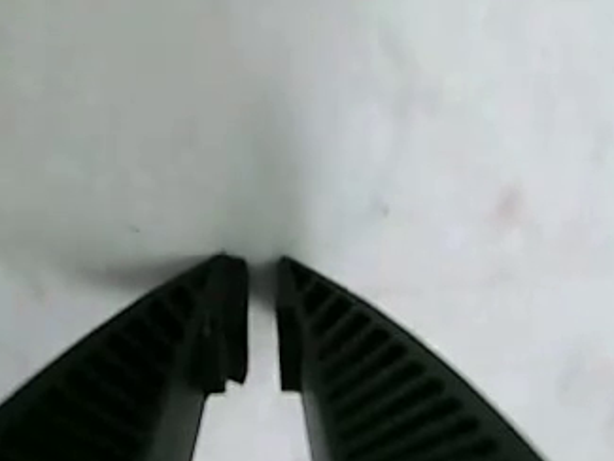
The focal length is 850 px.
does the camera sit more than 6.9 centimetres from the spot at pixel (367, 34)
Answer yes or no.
yes

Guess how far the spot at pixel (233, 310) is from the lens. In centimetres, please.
Maybe 13.6 centimetres.

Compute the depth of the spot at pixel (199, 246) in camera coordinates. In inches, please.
Approximately 6.3 inches.

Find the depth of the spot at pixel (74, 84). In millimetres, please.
141 millimetres from the camera.

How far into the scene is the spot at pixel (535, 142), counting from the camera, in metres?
I'd say 0.150 metres.

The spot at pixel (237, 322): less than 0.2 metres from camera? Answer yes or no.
yes

